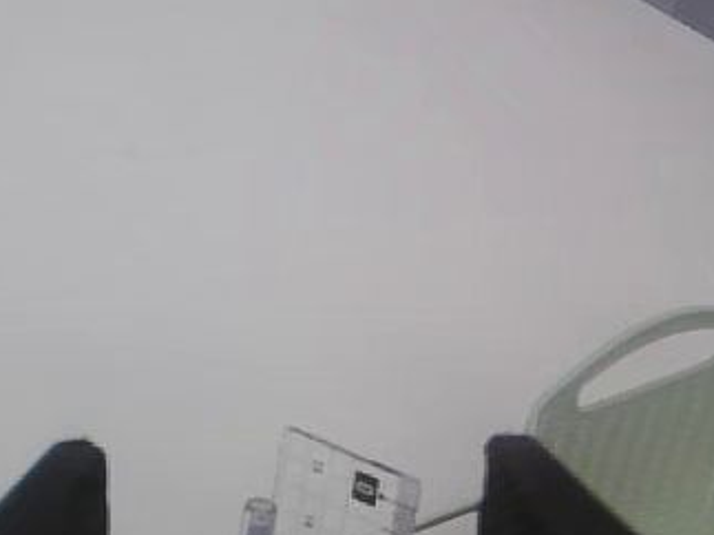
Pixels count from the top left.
Q: Tell me the distance from the viewpoint to pixel (279, 228). Use m. A rough figure will do.
A: around 0.51 metres
Q: Estimate the camera's range to pixel (162, 246). Use m. A rough figure will do.
A: around 0.48 metres
Q: From this vantage point, how far off is pixel (529, 246), in m? A rough figure will do.
A: around 0.54 metres
Q: Which is the far one, pixel (177, 279) or pixel (679, 399)?
A: pixel (177, 279)
